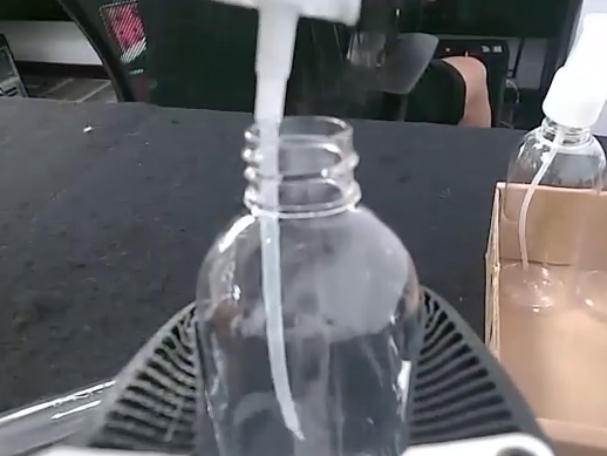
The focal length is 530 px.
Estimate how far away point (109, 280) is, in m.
0.363
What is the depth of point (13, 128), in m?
0.571
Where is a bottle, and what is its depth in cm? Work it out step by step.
Position in the image: (305, 396)
Edge pixels: (197, 305), (420, 305)
Size in the image = 420 − 197 = 223 px
Actual size ≈ 4.5 cm
Distance = focal length × actual size ÷ size in the image = 530 × 4.5 ÷ 223 = 10.7 cm
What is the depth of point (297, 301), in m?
0.096
